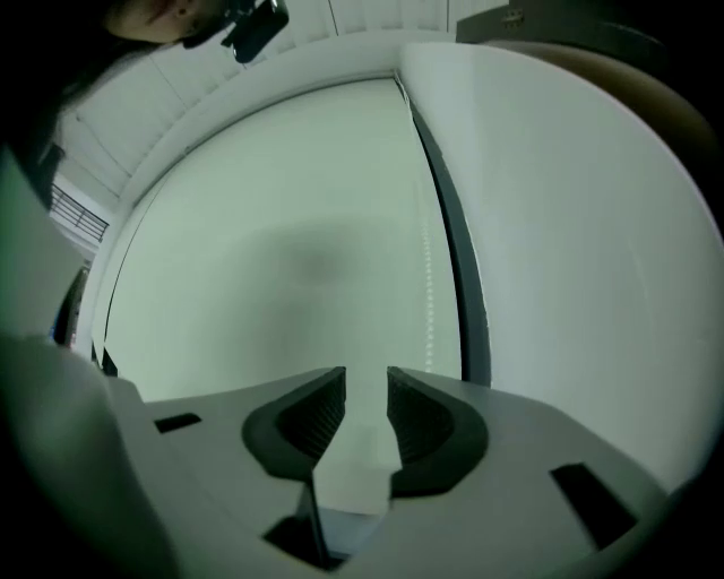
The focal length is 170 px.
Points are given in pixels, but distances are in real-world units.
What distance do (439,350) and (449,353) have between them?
0.62 inches

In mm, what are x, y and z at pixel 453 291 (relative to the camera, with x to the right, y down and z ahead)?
(135, 7, 241)

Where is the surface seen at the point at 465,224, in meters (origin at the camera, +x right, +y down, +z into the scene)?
(0.170, -0.103, 0.251)

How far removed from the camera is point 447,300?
23.7 cm

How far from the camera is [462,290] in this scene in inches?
8.92

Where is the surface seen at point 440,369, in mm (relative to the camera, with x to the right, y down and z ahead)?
(105, 114, 209)

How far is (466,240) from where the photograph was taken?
0.797 feet

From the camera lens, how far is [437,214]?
0.284 meters

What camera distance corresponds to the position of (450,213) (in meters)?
0.266

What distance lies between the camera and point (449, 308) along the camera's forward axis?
0.233 meters

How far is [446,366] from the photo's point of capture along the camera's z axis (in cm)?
20.9

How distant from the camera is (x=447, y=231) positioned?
0.874 ft

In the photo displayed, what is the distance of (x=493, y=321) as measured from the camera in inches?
7.52
